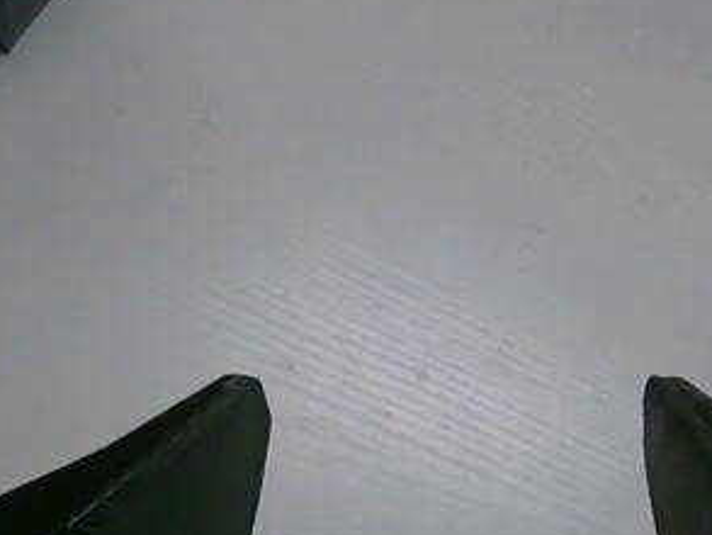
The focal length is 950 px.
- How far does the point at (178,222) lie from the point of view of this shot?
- 36.3 cm
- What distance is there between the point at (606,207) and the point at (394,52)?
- 11.9 cm
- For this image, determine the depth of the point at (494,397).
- 39.1 cm
